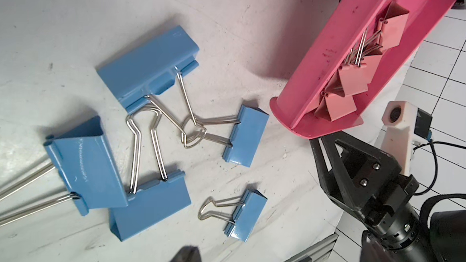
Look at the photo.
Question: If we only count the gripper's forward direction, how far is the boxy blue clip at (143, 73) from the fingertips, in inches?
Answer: That'd be 3.1 inches.

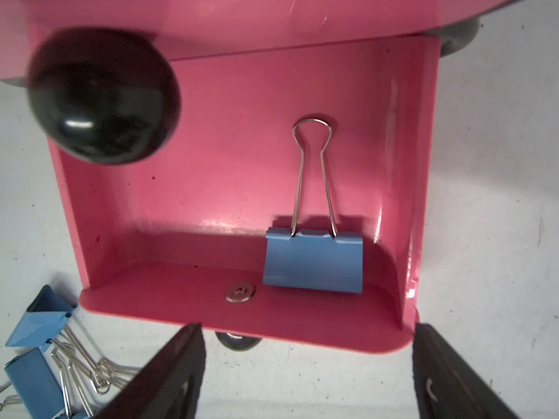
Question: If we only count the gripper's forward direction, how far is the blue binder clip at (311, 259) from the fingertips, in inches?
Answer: That'd be 2.1 inches.

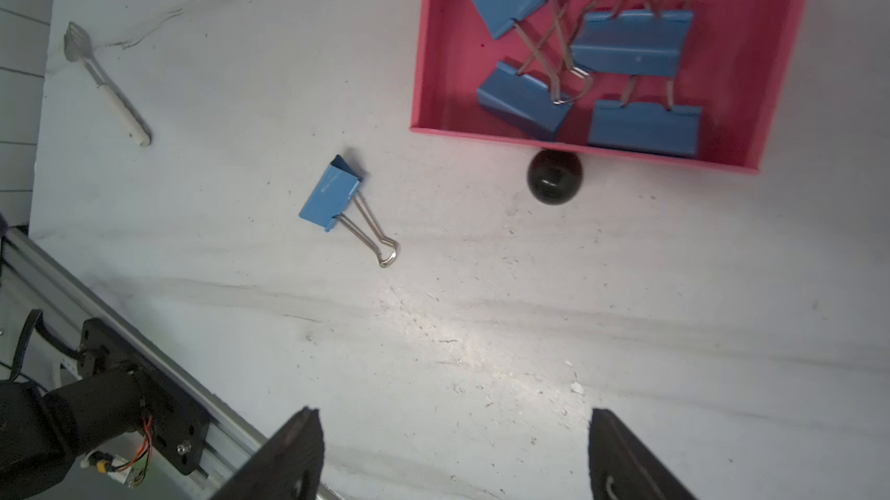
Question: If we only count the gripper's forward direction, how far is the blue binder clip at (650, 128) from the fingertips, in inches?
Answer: That'd be 4.7 inches.

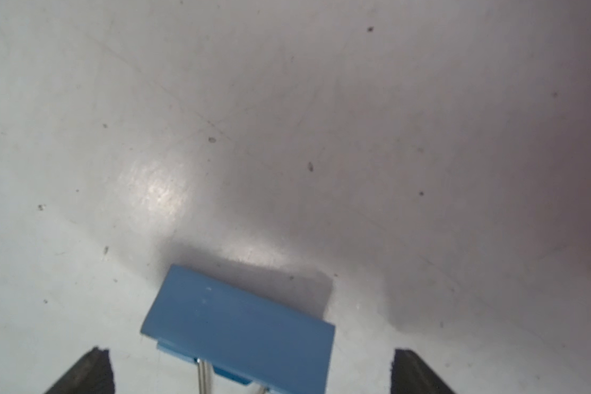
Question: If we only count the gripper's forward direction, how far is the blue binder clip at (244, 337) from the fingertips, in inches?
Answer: That'd be 0.2 inches.

